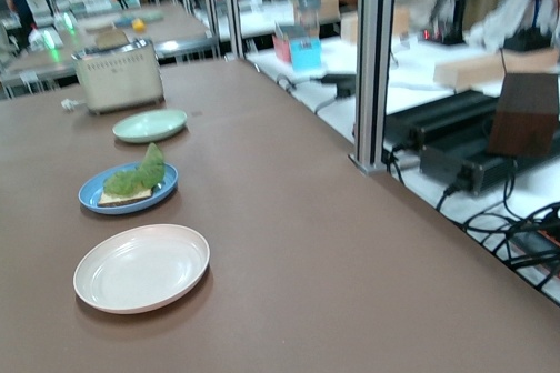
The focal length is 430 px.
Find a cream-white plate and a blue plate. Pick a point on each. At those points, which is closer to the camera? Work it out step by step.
Cream-white plate: at (145, 268), depth ≈ 63.5 cm
Blue plate: at (90, 194), depth ≈ 84.4 cm
Comparison: 63.5 < 84.4
Answer: cream-white plate
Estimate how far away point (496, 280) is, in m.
0.527
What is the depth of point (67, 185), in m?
0.940
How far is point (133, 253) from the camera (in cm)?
66.8
